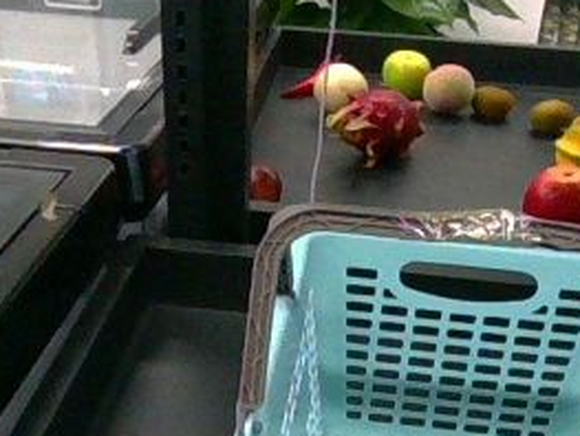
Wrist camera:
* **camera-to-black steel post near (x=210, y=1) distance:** 0.852 m
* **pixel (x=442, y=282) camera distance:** 0.704 m
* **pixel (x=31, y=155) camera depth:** 0.922 m
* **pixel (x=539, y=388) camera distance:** 0.715 m
